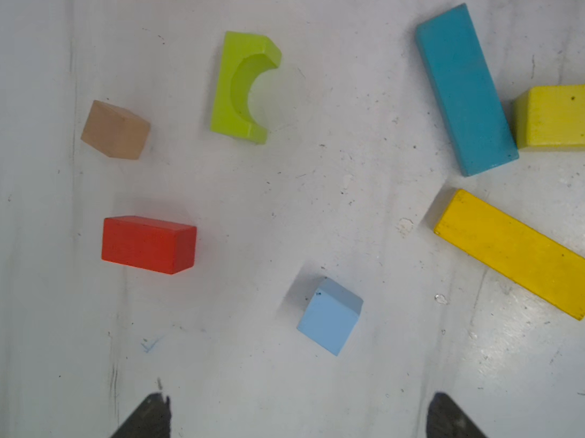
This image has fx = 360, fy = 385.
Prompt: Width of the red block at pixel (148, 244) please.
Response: 1.3 inches

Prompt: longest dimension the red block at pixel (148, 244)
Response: 2.5 inches

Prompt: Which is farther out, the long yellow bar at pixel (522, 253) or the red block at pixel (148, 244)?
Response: the red block

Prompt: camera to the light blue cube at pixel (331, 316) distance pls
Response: 8.6 inches

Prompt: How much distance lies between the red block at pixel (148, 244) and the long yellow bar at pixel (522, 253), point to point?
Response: 9.2 inches

